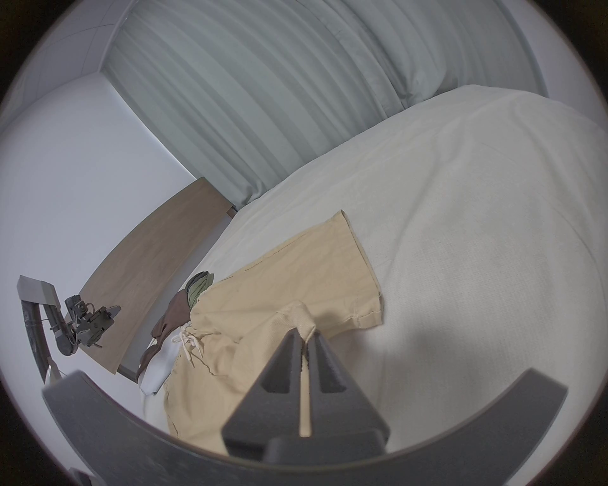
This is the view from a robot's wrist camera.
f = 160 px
Looking through the camera, pixel <368, 329> is about 13 cm away.
Looking through the camera, pixel <347, 122> is about 85 cm away.
Looking through the camera, pixel <381, 319> is about 13 cm away.
Looking through the camera, pixel <193, 197> is about 114 cm away.
Looking through the camera, pixel <442, 162> is about 22 cm away.
Looking through the camera, pixel <260, 173> is about 119 cm away.
